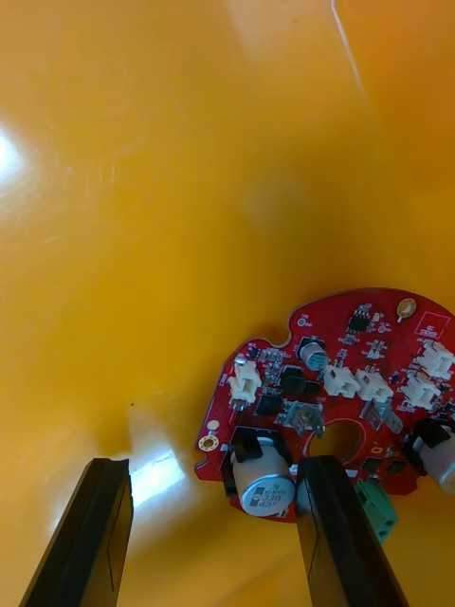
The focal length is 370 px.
Input: At what distance from the camera does the round red circuit board at (332, 380) appear? A rough figure will do.
Output: 104 mm
Input: need distance point (204, 486) to the round red circuit board at (332, 380)
A rough figure will do.
Output: 56 mm
Input: In the actual world, point (118, 167) is how far from point (270, 245)? A rough figure will do.
Output: 47 mm
Input: How far off is point (216, 528) from whoever took this picture? A rough figure will do.
Output: 127 mm
Input: If you stretched a string from point (206, 125) straight to point (146, 64), how long would it be? A rough figure will do.
Output: 20 mm
